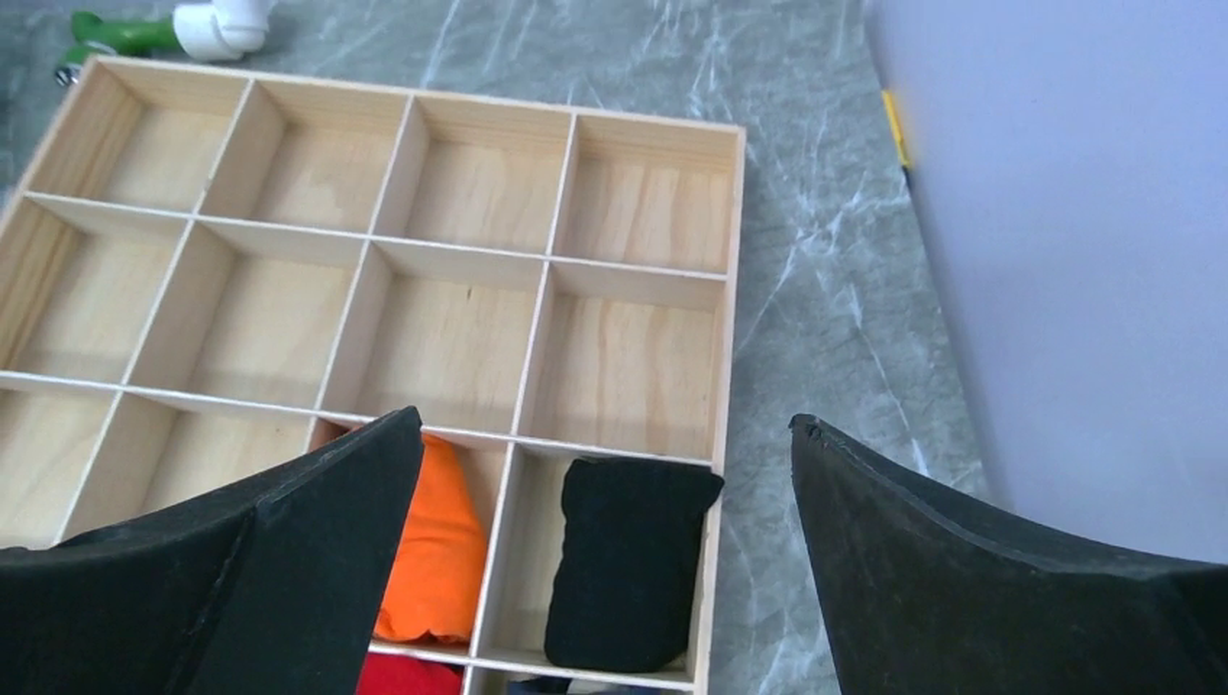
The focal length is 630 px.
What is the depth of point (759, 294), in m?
0.424
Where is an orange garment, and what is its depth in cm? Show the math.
Position in the image: (427, 608)
Edges: (421, 637), (463, 472)
Size in the image = √((463 - 421)² + (637 - 472)²) = 170 px
Physical size ≈ 8.5 cm
Depth = focal length × physical size / size in the image = 630 × 8.5 / 170 = 31.5 cm
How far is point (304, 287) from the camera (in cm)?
41.3
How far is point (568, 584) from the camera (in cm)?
32.2
